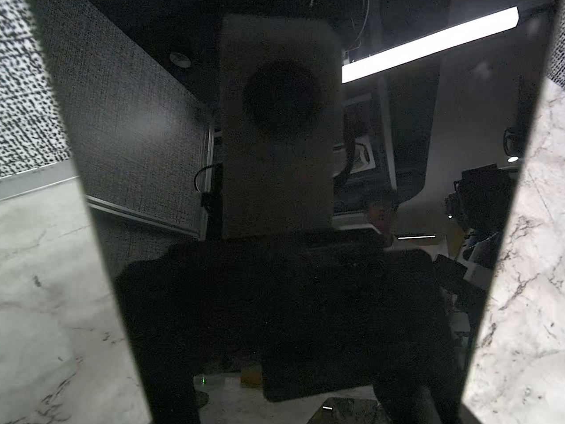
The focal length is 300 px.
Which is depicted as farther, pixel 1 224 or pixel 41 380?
pixel 1 224

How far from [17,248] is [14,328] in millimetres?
49

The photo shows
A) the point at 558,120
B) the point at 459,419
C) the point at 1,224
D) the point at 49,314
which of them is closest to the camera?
the point at 459,419

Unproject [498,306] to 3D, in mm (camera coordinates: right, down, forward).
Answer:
(146, 60, 183)

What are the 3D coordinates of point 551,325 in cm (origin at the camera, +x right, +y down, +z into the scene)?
(18.0, 7.1, 17.7)

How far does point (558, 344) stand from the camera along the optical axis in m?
0.171

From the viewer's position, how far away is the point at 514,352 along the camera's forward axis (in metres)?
0.168

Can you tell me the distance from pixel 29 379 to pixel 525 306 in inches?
11.75

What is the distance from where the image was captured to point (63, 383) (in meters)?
0.162

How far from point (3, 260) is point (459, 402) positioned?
250mm

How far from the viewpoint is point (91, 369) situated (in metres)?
0.166

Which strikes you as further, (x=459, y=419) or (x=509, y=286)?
(x=509, y=286)

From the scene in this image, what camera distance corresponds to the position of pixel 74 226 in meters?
0.211

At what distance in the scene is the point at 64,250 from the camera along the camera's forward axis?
20.2 cm

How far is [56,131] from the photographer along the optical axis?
0.824 feet

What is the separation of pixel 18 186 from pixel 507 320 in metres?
0.367

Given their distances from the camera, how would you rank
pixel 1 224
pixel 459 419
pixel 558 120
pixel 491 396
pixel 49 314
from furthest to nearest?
pixel 558 120 → pixel 1 224 → pixel 49 314 → pixel 491 396 → pixel 459 419

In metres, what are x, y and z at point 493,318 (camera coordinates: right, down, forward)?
(0.140, 0.065, 0.180)

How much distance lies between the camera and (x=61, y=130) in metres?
0.253

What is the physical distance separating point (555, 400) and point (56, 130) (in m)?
0.383

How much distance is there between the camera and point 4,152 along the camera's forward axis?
24.6cm

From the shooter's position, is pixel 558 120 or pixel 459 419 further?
pixel 558 120

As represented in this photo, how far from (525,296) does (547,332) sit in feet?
0.077
